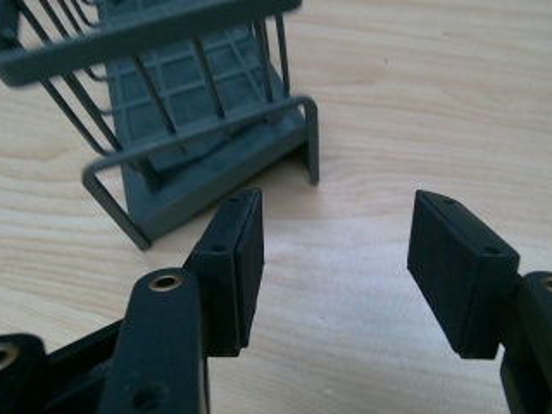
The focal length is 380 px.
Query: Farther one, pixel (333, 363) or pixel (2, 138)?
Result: pixel (2, 138)
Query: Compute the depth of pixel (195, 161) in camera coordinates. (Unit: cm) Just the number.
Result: 17.9
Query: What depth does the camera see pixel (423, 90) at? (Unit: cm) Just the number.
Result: 22.3
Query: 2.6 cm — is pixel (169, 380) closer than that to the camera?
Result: nope
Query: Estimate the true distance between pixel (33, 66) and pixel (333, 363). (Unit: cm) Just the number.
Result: 13.7
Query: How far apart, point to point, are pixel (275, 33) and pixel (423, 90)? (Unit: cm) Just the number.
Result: 12.0
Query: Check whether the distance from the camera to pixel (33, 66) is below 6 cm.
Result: nope
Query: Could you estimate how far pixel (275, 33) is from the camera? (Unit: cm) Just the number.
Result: 27.7
